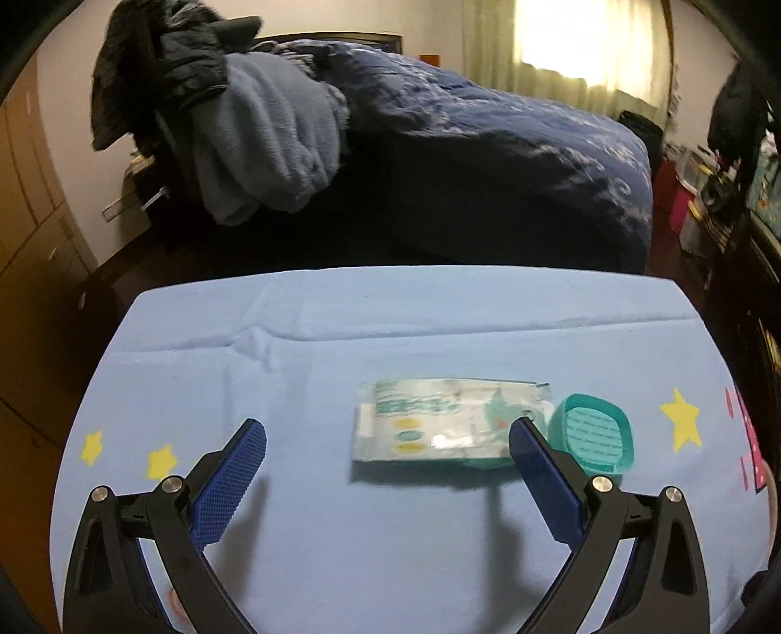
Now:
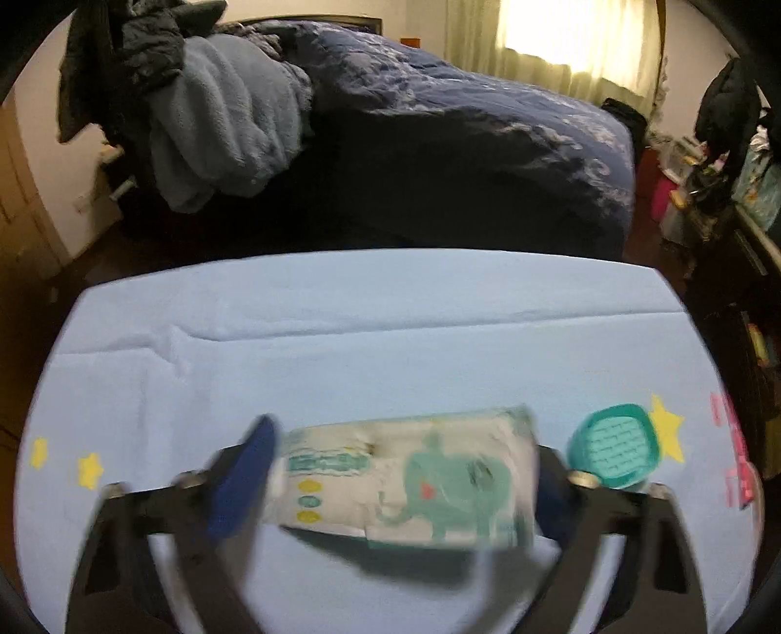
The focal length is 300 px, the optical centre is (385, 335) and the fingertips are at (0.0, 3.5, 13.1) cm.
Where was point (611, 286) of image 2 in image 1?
[639, 298]
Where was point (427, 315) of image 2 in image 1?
[491, 323]
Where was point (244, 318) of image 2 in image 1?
[331, 322]
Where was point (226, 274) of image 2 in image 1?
[306, 282]
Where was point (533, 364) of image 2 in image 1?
[578, 363]
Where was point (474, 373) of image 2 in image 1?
[532, 370]
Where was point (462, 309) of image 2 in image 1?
[518, 318]
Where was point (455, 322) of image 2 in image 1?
[513, 329]
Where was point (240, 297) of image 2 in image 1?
[324, 303]
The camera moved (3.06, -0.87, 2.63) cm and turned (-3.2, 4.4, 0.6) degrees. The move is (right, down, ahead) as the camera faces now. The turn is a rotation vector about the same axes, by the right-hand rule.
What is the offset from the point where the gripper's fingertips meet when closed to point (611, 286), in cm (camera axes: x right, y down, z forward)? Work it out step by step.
Same point in image 1: (639, 298)
Lens distortion: too large to triangulate
Depth by eye ≈ 18.1 cm
Right of the camera ≈ 17.5 cm
Down from the camera ≈ -3.8 cm
Offset = (right, down, depth) − fingertips = (17.5, -3.8, 18.1) − (0.0, 3.5, 13.1) = (17.5, -7.3, 5.0) cm
Would the fingertips close on that exact spot? no
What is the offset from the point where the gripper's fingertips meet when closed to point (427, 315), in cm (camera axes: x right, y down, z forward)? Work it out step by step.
Same point in image 1: (491, 323)
Lens distortion: too large to triangulate
Depth by eye ≈ 15.7 cm
Right of the camera = (x − centre x) × depth / focal length = (427 − 385) × 15.7 / 300 = 2.2 cm
Down from the camera = (y − centre y) × depth / focal length = (315 − 335) × 15.7 / 300 = -1.0 cm
Offset = (right, down, depth) − fingertips = (2.2, -1.0, 15.7) − (0.0, 3.5, 13.1) = (2.2, -4.5, 2.6) cm
Would the fingertips close on that exact spot? no
